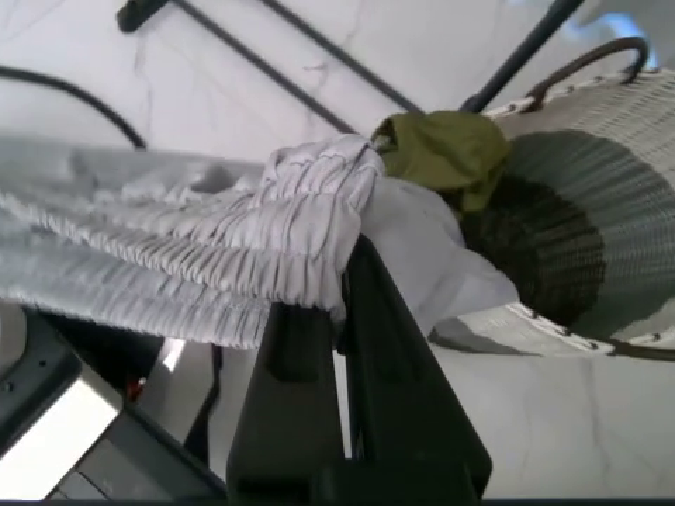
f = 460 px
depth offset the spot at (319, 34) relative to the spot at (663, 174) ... 35.3 cm.
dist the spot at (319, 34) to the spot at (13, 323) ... 91.6 cm.
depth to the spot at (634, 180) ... 73.4 cm.
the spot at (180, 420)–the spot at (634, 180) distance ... 75.9 cm.
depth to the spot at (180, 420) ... 60.3 cm.
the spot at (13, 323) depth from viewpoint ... 39.1 cm.
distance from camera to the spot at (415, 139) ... 50.8 cm.
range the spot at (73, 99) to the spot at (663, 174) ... 107.5 cm.
